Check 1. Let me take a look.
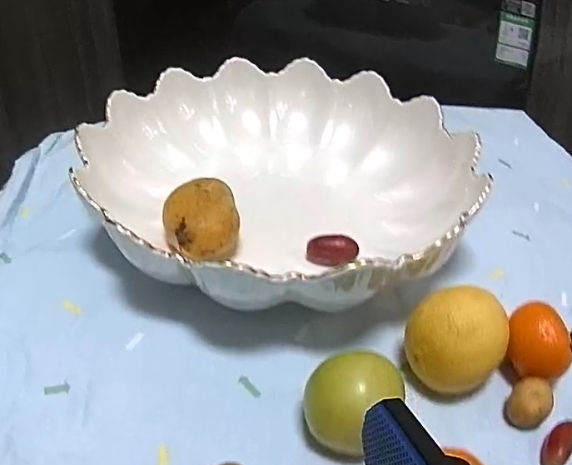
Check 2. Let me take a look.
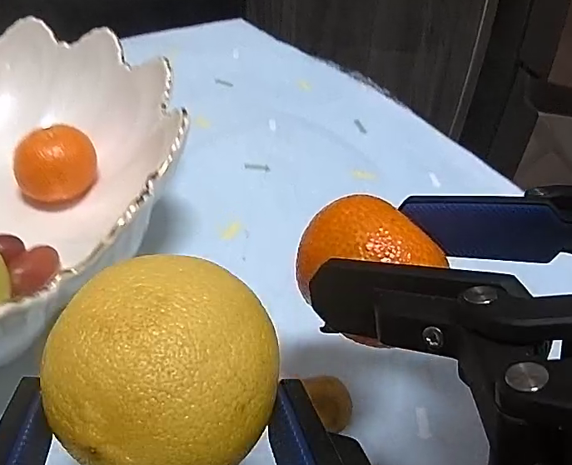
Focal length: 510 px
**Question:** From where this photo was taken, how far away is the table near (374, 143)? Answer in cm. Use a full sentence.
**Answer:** The table near (374, 143) is at a depth of 34.5 centimetres.

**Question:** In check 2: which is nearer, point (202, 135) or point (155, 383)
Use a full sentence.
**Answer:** Between point (202, 135) and point (155, 383), the one that comes first in depth is point (155, 383).

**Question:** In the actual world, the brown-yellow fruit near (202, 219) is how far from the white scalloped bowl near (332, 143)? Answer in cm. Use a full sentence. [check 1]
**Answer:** The actual distance between the brown-yellow fruit near (202, 219) and the white scalloped bowl near (332, 143) is close to 17.9 centimetres.

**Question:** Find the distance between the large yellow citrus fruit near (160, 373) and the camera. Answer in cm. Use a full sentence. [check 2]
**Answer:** The estimated depth of the large yellow citrus fruit near (160, 373) from the camera is 8.8 centimetres.

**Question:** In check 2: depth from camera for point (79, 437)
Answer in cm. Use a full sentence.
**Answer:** The depth of point (79, 437) is 8.7 centimetres.

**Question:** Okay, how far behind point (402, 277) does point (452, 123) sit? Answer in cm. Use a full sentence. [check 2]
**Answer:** The additional distance from the camera to point (452, 123), beyond point (402, 277), is 58.9 centimetres.

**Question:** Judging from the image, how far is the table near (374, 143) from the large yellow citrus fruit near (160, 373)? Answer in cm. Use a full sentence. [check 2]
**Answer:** In the real scene, the table near (374, 143) and the large yellow citrus fruit near (160, 373) are separated by 28.4 centimetres, point to point.

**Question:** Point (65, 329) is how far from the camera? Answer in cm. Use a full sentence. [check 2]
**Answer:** Measured from the camera, point (65, 329) is 9.4 centimetres away.

